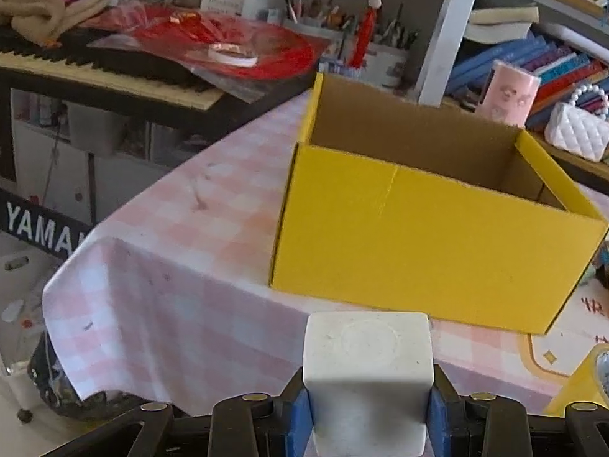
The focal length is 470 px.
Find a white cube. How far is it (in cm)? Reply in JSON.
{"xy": [367, 383], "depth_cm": 12.1}
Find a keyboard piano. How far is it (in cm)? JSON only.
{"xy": [61, 64], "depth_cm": 60.8}
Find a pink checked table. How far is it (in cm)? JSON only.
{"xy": [173, 263], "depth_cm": 33.5}
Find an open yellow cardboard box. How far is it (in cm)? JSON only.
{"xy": [428, 220], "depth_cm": 32.3}
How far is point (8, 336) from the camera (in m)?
0.919
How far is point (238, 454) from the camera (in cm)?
7.6
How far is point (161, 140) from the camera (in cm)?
100.7
